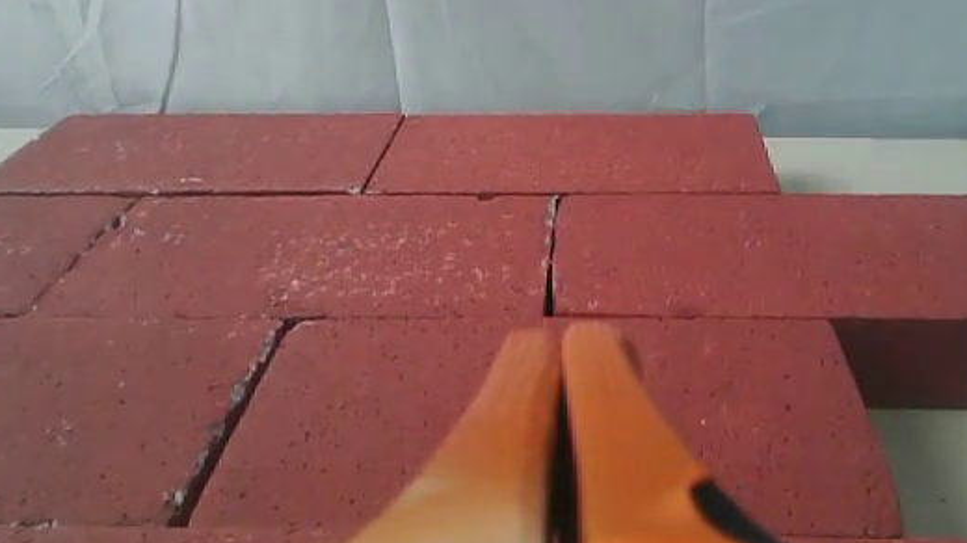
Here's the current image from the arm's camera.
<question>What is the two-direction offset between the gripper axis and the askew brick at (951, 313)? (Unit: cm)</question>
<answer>right 17.0 cm; down 13.5 cm</answer>
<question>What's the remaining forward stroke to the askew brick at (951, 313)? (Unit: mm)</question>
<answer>251 mm</answer>
